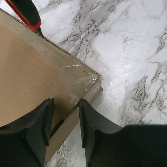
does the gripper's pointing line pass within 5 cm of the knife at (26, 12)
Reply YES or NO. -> NO
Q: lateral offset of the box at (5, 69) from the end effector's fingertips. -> Left 8.3 cm
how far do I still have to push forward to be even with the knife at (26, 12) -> Around 5.6 cm
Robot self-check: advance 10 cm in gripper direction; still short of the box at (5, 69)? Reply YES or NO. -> NO
